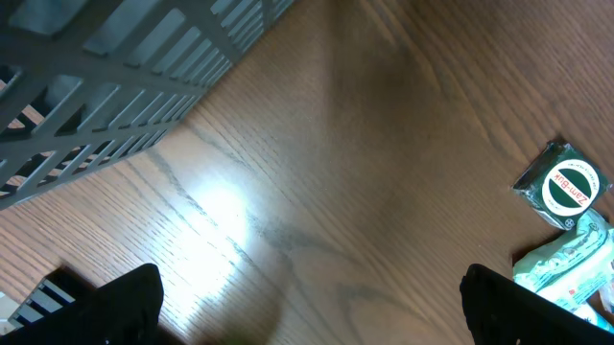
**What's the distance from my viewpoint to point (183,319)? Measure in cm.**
32.7 centimetres

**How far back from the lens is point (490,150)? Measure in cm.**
31.5 centimetres

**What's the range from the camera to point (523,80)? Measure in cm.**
30.6 centimetres

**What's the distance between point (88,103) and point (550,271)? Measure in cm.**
39.2 centimetres

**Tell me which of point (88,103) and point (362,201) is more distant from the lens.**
Point (362,201)

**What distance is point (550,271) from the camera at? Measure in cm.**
30.5 centimetres

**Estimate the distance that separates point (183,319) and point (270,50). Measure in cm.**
28.9 centimetres

